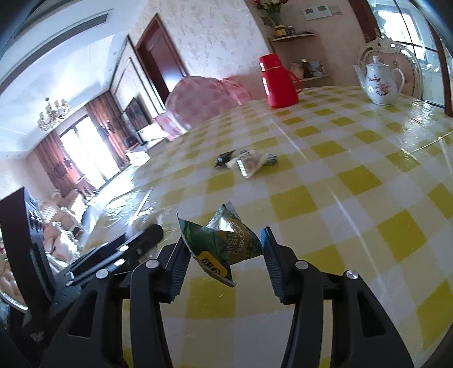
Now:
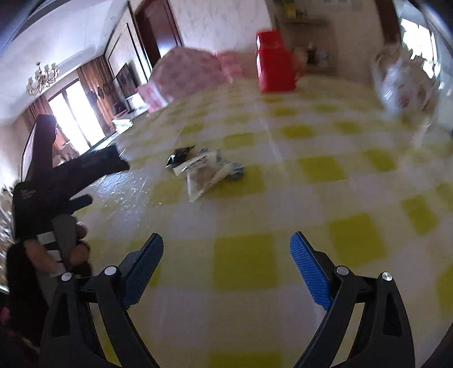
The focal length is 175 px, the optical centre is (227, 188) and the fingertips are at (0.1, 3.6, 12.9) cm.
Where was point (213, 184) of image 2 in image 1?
[258, 168]
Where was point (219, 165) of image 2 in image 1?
[259, 156]
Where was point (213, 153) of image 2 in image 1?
[251, 151]
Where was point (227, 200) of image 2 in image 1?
[269, 176]
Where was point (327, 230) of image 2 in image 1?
[338, 178]
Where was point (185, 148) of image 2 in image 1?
[228, 152]
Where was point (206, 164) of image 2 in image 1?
[250, 156]
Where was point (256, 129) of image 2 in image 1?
[276, 135]
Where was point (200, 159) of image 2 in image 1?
[244, 155]
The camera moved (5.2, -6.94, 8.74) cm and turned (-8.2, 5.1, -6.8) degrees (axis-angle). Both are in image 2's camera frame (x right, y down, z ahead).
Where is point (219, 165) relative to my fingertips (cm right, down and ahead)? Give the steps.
Same point in image 1: (259, 156)
Lens distortion: small
Without the rotation = (259, 156) rotated by (8.2, -5.1, 6.8) degrees = (249, 133)
Parallax in y = 133 − 165 = -32 px
Pixels from centre = 133 − 188 = -55 px
Depth = (focal length × move down − pixels from centre × move ahead) / parallax = (175 × (-6.94) − (-55) × 8.74) / (-32) = (-1214.5 − (-480.7)) / (-32) = -733.8 / (-32) = 22.9 cm
Right of the camera = (x − centre x) × depth / focal length = (219 − 227) × 22.9 / 175 = -1.0 cm
Down from the camera = (y − centre y) × depth / focal length = (165 − 188) × 22.9 / 175 = -3.0 cm
Offset = (right, down, depth) − fingertips = (-1.0, -3.0, 22.9) − (0.1, 3.6, 12.9) = (-1.1, -6.6, 10.0) cm
Would the fingertips close on that exact spot? no
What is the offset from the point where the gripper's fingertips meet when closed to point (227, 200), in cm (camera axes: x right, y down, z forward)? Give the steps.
Same point in image 1: (269, 176)
Lens distortion: small
Without the rotation = (269, 176) rotated by (8.2, -5.1, 6.8) degrees = (256, 155)
Parallax in y = 155 − 200 = -45 px
Pixels from centre = 155 − 188 = -33 px
Depth = (focal length × move down − pixels from centre × move ahead) / parallax = (175 × (-6.94) − (-33) × 8.74) / (-45) = (-1214.5 − (-288.42)) / (-45) = -926.08 / (-45) = 20.6 cm
Right of the camera = (x − centre x) × depth / focal length = (227 − 227) × 20.6 / 175 = 0.0 cm
Down from the camera = (y − centre y) × depth / focal length = (200 − 188) × 20.6 / 175 = 1.4 cm
Offset = (right, down, depth) − fingertips = (0.0, 1.4, 20.6) − (0.1, 3.6, 12.9) = (-0.1, -2.2, 7.7) cm
Would the fingertips close on that exact spot? no
